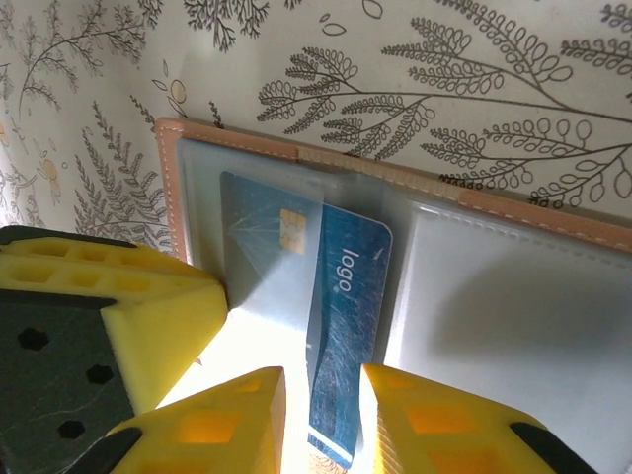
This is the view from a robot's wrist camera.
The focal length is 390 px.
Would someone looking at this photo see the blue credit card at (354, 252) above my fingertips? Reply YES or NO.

YES

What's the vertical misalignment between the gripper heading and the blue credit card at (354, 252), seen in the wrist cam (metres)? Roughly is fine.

up: 0.03m

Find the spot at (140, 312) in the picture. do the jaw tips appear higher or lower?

lower

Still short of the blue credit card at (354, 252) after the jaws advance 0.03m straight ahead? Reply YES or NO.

NO

